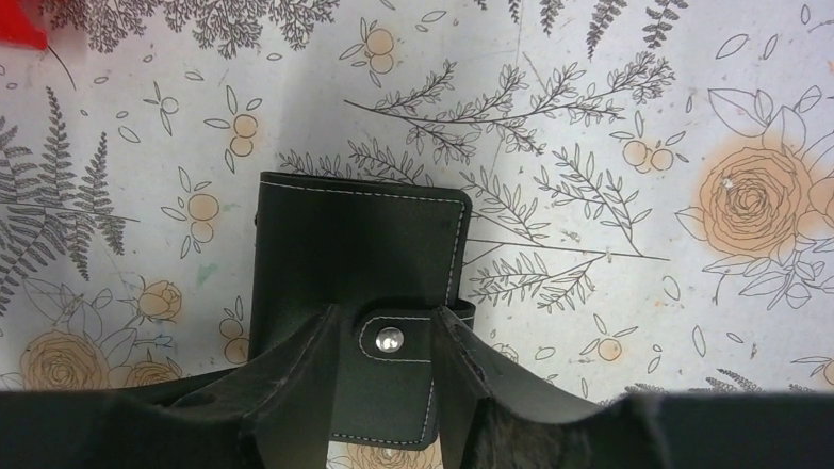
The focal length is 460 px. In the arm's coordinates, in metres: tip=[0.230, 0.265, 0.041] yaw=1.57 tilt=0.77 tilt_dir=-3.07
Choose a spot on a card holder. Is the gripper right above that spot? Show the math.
Card holder: at (361, 240)
Where the gripper would land: (386, 311)
Gap right in the picture ≈ -0.007 m
Gap up in the picture ≈ 0.025 m
Picture right, in the arm's axes = (cos(yaw), sin(yaw)) = (cos(1.57), sin(1.57)) = (0.001, 1.000)
Picture up, in the arm's axes = (-sin(yaw), cos(yaw)) = (-1.000, 0.001)
Move = gap right · picture right + gap up · picture up = -0.007 · (0.001, 1.000) + 0.025 · (-1.000, 0.001) = (-0.025, -0.007) m
Target = tip + move = (0.230, 0.265) + (-0.025, -0.007) = (0.205, 0.258) m
Length of the move = √((-0.025)² + (-0.007)²) = 0.026 m
Lined up (within 0.02 m)? 0.026 ≥ 0.02, so no
